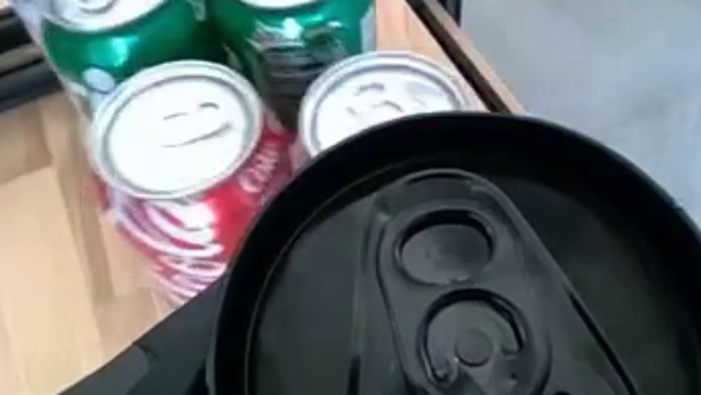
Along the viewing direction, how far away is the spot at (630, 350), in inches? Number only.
2.9

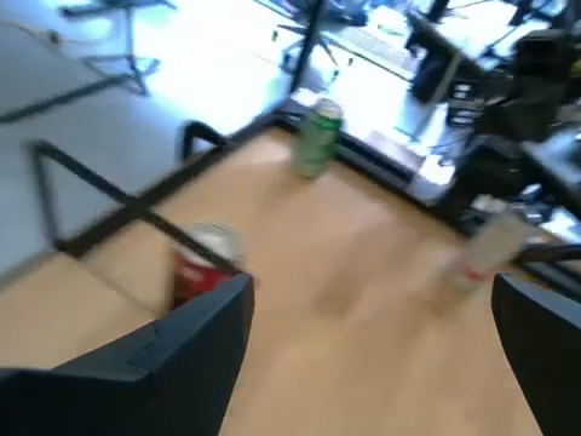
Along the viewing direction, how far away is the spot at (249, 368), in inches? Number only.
16.5

